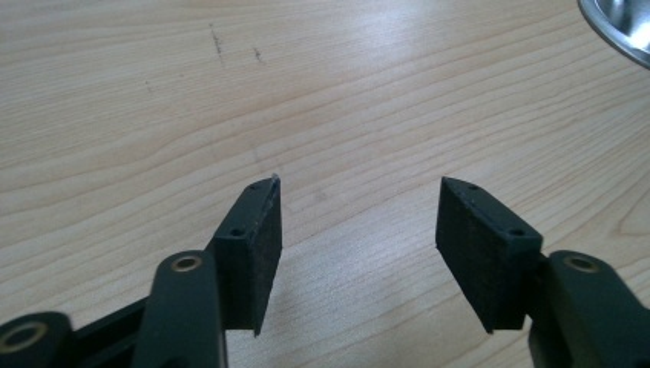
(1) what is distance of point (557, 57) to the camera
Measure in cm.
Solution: 20.2cm
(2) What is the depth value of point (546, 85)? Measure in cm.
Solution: 19.0cm
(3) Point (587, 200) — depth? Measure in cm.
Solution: 15.4cm
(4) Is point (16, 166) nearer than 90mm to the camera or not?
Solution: nope
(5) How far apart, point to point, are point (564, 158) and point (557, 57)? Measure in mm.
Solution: 78mm
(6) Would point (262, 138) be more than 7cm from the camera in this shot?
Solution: yep
